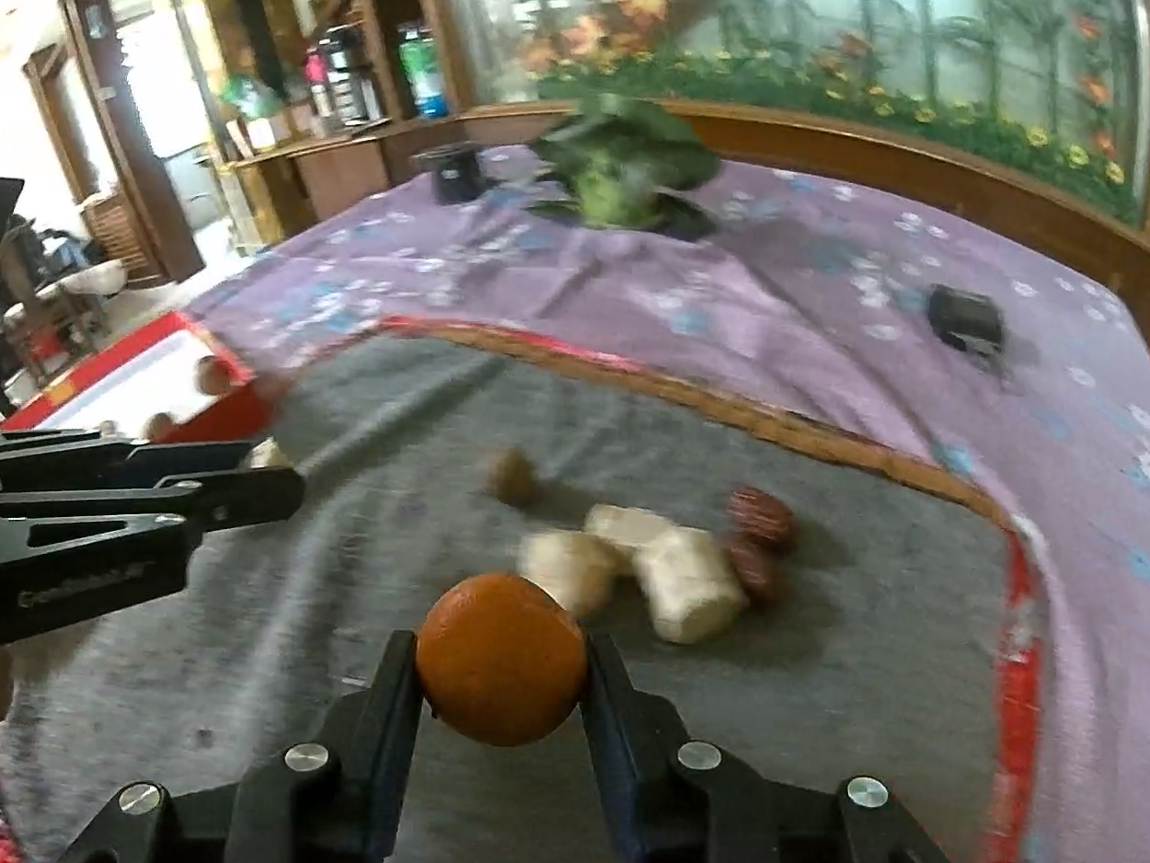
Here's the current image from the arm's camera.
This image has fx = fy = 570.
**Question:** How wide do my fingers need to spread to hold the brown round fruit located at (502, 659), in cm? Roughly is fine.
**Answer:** About 3 cm.

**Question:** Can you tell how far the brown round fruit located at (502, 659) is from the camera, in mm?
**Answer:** About 100 mm.

